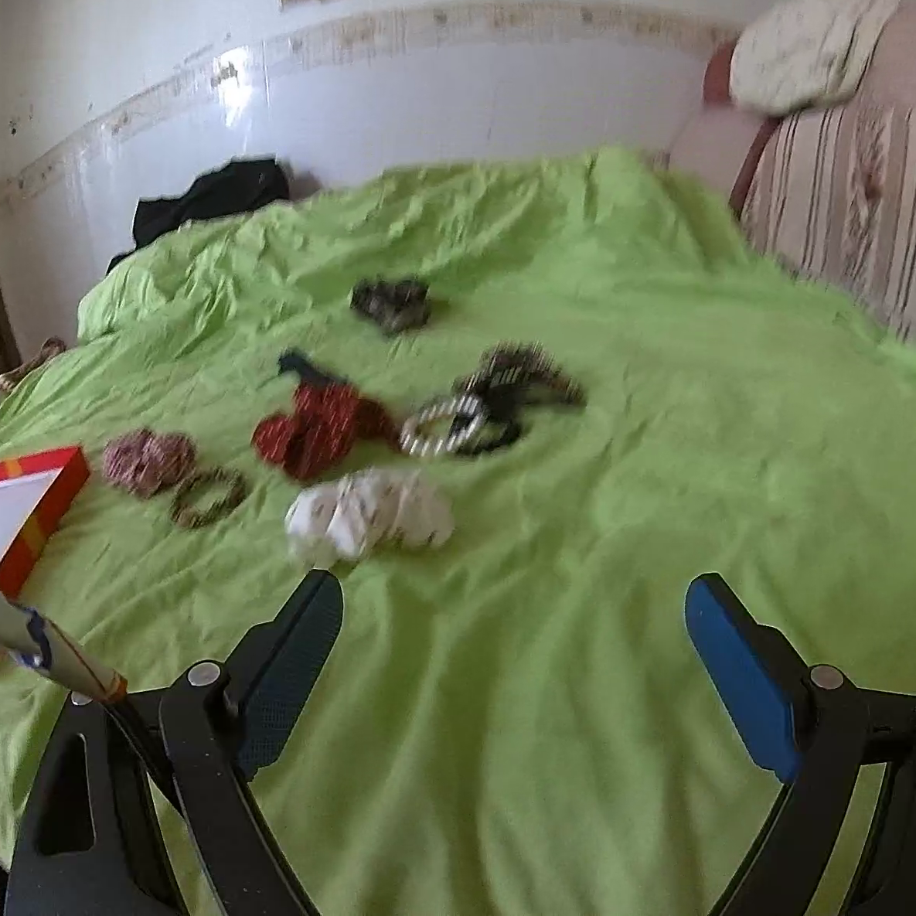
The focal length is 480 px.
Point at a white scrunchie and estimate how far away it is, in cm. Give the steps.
Position in the image: (338, 519)
Edge pixels: (359, 472), (373, 547)
Apparent size = sqrt((373 - 359)^2 + (547 - 472)^2) = 76 px
True size ≈ 3.7 cm
Depth = focal length * true size / apparent size = 480 * 3.7 / 76 = 23.4 cm
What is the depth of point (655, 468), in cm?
29.3
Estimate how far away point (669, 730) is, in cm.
14.6
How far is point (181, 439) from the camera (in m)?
0.312
